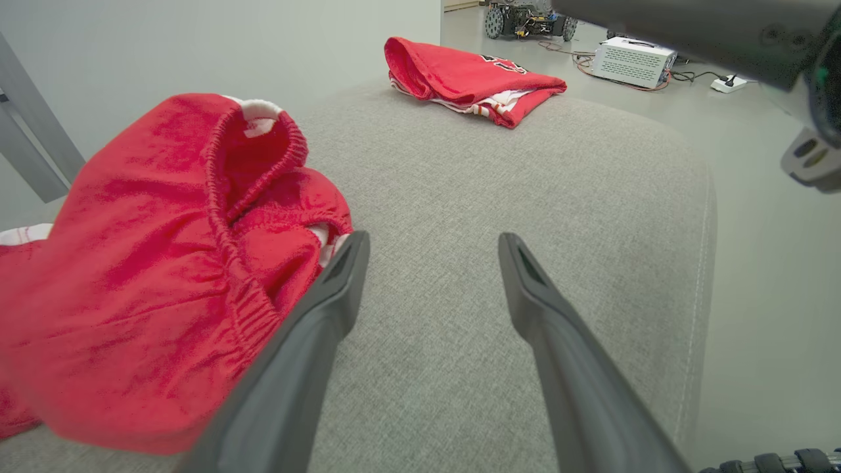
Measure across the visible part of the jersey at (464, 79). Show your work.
Real size ≈ 20.4 cm
Edge pixels: (385, 54), (539, 104)
Apparent size = √((539 - 385)² + (104 - 54)²) = 162 px
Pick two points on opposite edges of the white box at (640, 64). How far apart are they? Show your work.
Real size ≈ 36.2 cm
Edge pixels: (595, 52), (668, 72)
Apparent size = √((668 - 595)² + (72 - 52)²) = 76 px
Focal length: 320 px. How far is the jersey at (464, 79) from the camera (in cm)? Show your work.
Depth = focal length · real size / apparent size = 320 · 20.4 / 162 = 40.3 cm
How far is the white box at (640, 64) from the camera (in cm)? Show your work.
Depth = focal length · real size / apparent size = 320 · 36.2 / 76 = 152.4 cm
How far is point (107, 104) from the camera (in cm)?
47.9
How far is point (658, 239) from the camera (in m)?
0.24
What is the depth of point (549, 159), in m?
0.30
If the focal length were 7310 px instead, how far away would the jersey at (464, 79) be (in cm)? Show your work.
Depth = focal length · real size / apparent size = 7310 · 20.4 / 162 = 920.5 cm
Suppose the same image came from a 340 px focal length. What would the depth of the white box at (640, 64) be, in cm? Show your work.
Depth = focal length · real size / apparent size = 340 · 36.2 / 76 = 161.9 cm
